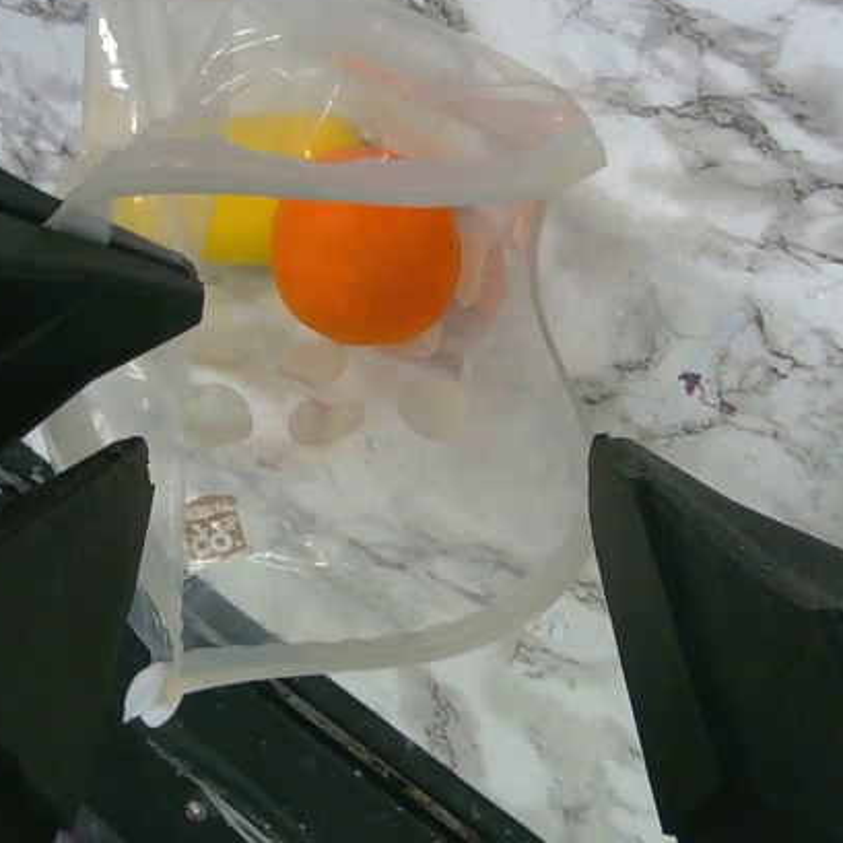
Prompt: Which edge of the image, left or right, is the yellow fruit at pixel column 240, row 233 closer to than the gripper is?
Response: left

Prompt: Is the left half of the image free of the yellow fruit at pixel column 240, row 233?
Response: no

